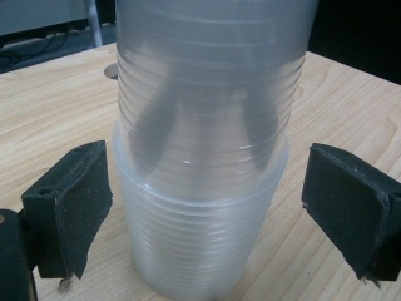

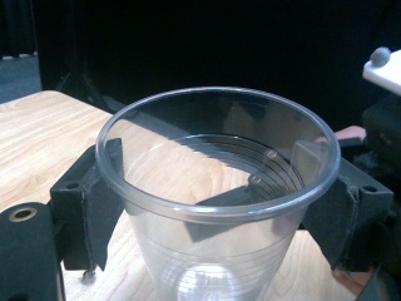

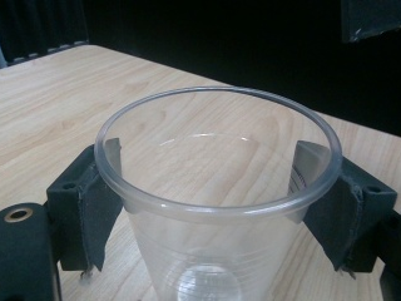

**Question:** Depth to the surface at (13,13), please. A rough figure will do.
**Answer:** 174 cm

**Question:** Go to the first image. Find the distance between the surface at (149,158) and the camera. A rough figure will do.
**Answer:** 9 cm

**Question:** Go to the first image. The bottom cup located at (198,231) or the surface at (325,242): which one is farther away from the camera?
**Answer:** The surface at (325,242)

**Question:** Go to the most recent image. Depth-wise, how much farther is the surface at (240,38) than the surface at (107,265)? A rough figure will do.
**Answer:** 59 cm

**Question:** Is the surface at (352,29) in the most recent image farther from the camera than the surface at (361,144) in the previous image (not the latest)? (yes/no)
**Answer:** No

